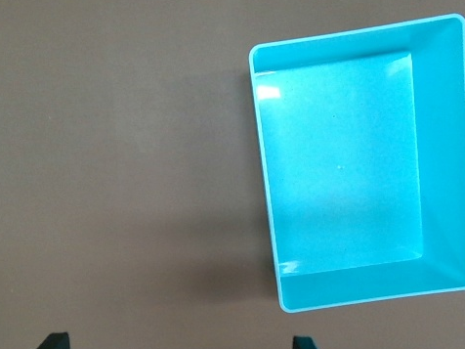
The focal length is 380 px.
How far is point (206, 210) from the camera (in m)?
0.55
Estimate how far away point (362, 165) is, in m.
0.54
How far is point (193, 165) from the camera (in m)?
0.54
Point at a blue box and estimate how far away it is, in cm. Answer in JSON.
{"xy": [361, 110], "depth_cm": 52.5}
